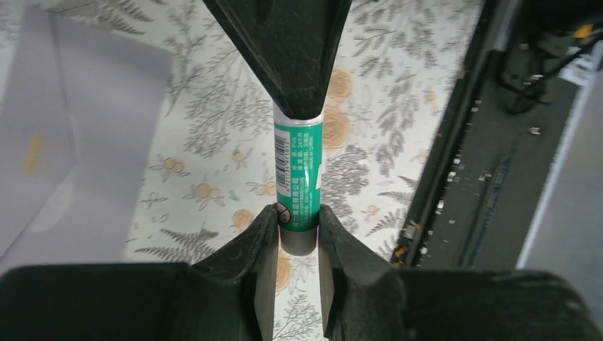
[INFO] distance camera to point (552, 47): 315 mm
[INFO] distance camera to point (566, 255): 356 mm
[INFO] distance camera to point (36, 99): 241 mm
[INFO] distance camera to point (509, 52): 313 mm
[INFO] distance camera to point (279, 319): 296 mm
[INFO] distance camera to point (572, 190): 350 mm
